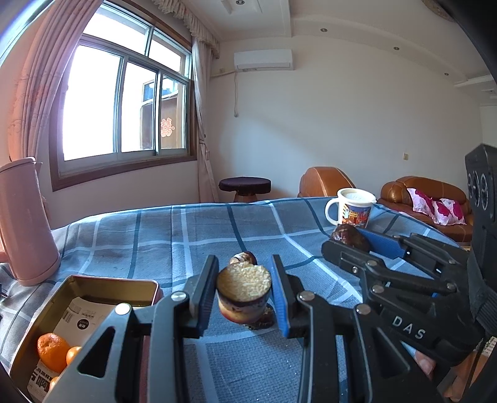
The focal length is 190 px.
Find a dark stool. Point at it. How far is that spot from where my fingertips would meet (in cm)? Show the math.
Where the fingertips would meet: pixel (242, 261), depth ≈ 13.1 cm
Dark stool: pixel (247, 186), depth ≈ 208.1 cm
Forward = object depth − fingertip depth = 208.1 − 13.1 = 195.0 cm
Right of the fingertips ≈ 5.3 cm
Down from the fingertips ≈ -31.4 cm
Straight-line distance = √(forward² + right² + down²) = √(195.0² + 5.3² + (-31.4)²) = 197.6 cm
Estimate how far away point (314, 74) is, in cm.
192.0
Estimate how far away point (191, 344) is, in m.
0.16
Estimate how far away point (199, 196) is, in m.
2.49
